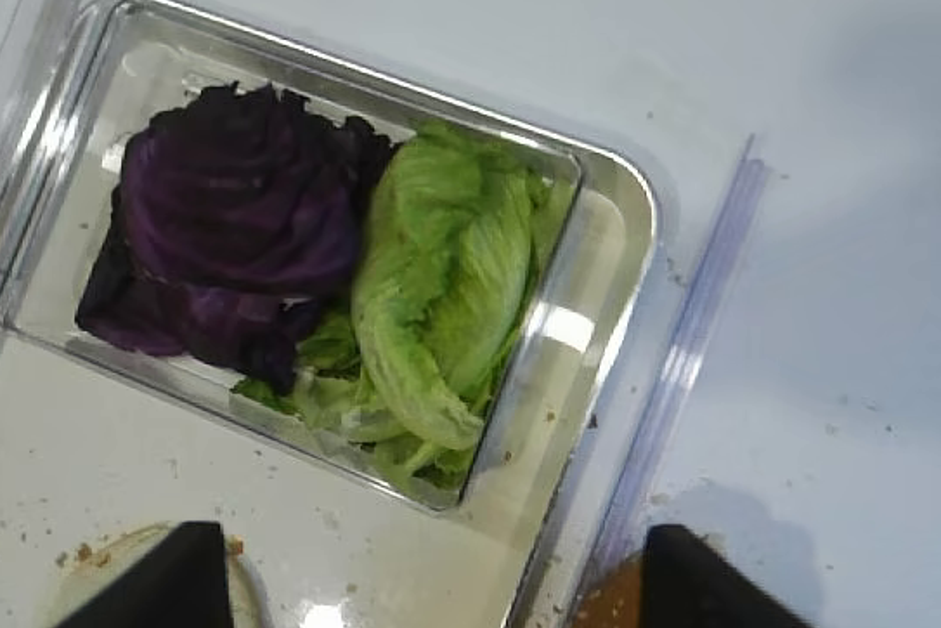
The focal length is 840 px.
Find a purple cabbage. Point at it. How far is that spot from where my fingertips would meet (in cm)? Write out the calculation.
Where the fingertips would meet: pixel (434, 589), depth ≈ 11.9 cm
Purple cabbage: pixel (241, 200), depth ≈ 30.2 cm
Forward = object depth − fingertip depth = 30.2 − 11.9 = 18.3 cm
Right of the fingertips ≈ -6.9 cm
Down from the fingertips ≈ -8.8 cm
Straight-line distance = √(forward² + right² + down²) = √(18.3² + (-6.9)² + (-8.8)²) = 21.4 cm
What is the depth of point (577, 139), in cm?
31.5
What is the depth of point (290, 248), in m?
0.303
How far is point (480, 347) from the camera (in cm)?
30.7
